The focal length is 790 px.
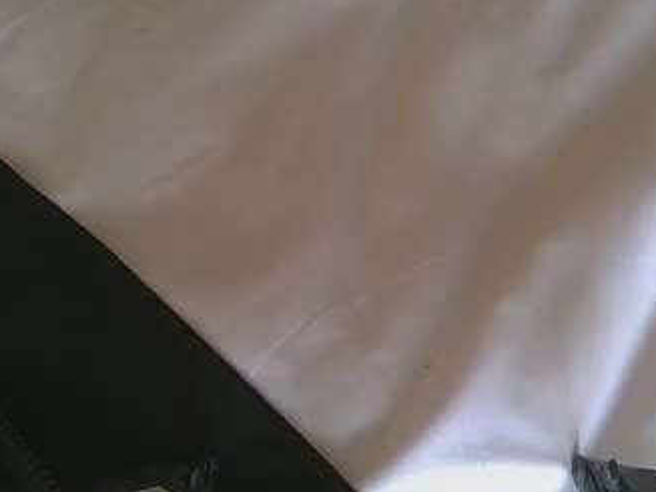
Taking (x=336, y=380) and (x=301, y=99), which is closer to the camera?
(x=336, y=380)

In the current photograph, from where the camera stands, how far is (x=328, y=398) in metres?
0.223

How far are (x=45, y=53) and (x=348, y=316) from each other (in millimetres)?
184

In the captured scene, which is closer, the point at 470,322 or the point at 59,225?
the point at 470,322

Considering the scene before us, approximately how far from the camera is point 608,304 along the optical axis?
22.0 cm

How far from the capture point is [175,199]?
0.273 m

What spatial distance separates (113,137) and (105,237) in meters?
0.045

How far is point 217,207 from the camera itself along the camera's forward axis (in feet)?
0.877

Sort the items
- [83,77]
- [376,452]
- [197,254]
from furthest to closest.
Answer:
1. [83,77]
2. [197,254]
3. [376,452]

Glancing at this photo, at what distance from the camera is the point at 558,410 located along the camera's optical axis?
20.8 cm

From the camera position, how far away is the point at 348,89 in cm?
28.5

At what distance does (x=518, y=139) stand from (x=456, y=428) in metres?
0.100

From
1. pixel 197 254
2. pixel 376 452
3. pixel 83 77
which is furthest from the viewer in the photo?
pixel 83 77

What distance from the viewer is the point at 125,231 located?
10.64 inches

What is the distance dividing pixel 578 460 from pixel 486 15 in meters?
0.167

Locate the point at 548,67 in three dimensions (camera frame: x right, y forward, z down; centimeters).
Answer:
(7.6, 27.0, -6.1)

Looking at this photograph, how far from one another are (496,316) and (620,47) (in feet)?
0.361

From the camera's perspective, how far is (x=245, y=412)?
0.224 m

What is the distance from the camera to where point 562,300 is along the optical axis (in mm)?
224

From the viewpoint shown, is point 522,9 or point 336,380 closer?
point 336,380

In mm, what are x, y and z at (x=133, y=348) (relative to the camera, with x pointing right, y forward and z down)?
(-60, 243, 32)

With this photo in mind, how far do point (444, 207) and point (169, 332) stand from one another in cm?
9.4

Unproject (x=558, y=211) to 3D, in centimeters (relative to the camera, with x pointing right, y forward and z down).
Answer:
(7.0, 23.9, -1.0)
